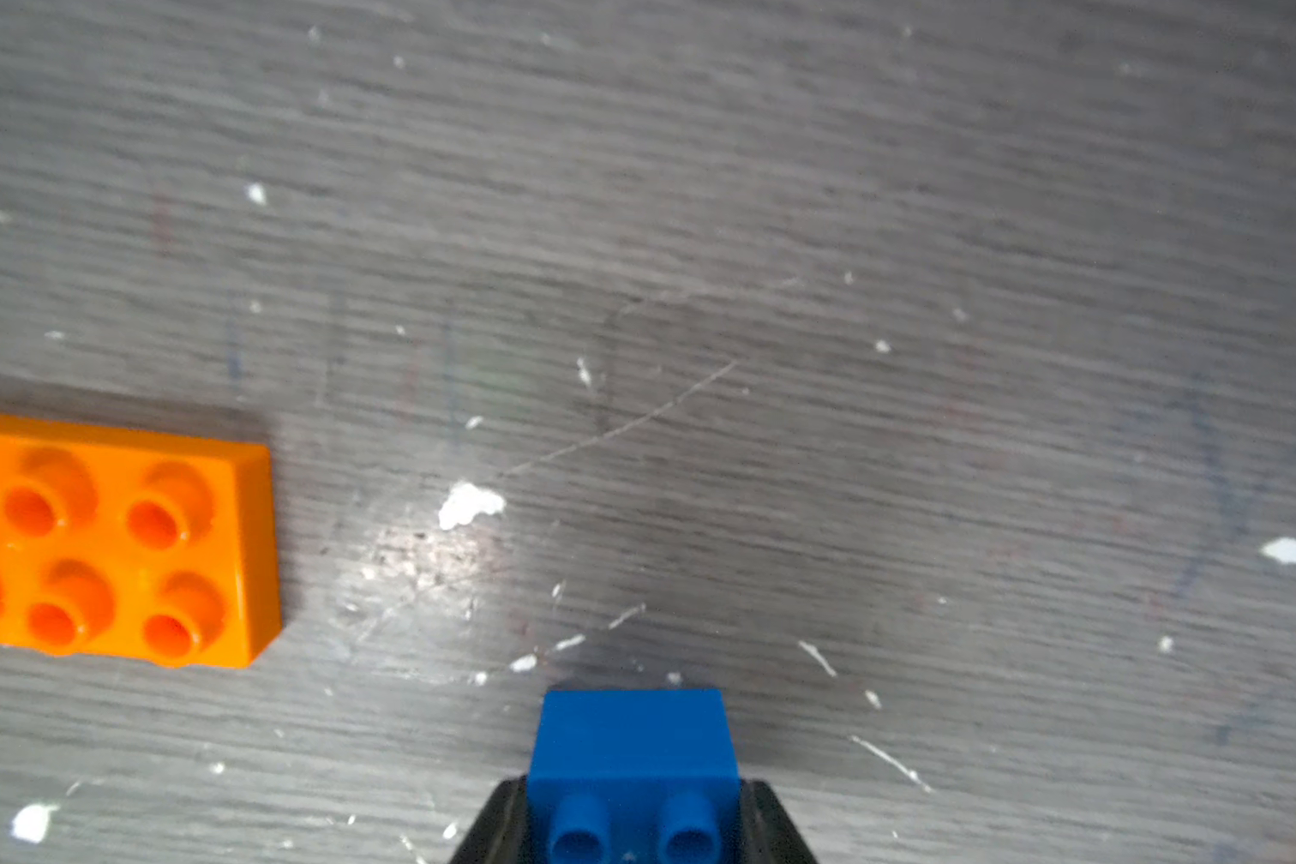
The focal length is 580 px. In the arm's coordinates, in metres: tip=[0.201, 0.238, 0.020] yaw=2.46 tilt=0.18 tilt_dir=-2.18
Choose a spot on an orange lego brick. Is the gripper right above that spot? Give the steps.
Orange lego brick: pixel (54, 537)
Spot straight below the gripper: (656, 806)
Offset right in the image ≈ -0.083 m
Offset up in the image ≈ 0.046 m
Image right, in the arm's axes = (cos(yaw), sin(yaw)) = (cos(2.46), sin(2.46)) = (-0.777, 0.630)
Image up, in the arm's axes = (-sin(yaw), cos(yaw)) = (-0.630, -0.777)
Move = offset right × image right + offset up × image up = -0.083 × (-0.777, 0.630) + 0.046 × (-0.630, -0.777) = (0.036, -0.088) m
Target = tip + move = (0.201, 0.238) + (0.036, -0.088) = (0.237, 0.150) m
Distance to move = √(0.036² + (-0.088)²) = 0.095 m
Lined up (within 0.02 m)? 0.095 ≥ 0.02, so no
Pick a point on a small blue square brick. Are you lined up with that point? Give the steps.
Small blue square brick: pixel (632, 783)
Spot straight below the gripper: (656, 806)
Offset right in the image ≈ -0.003 m
Offset up in the image ≈ 0.012 m
Image right, in the arm's axes = (cos(yaw), sin(yaw)) = (cos(2.46), sin(2.46)) = (-0.777, 0.630)
Image up, in the arm's axes = (-sin(yaw), cos(yaw)) = (-0.630, -0.777)
Move = offset right × image right + offset up × image up = -0.003 × (-0.777, 0.630) + 0.012 × (-0.630, -0.777) = (-0.005, -0.011) m
Target = tip + move = (0.201, 0.238) + (-0.005, -0.011) = (0.196, 0.227) m
Distance to move = √((-0.005)² + (-0.011)²) = 0.012 m
Lined up (within 0.02 m)? 0.012 < 0.02, so yes
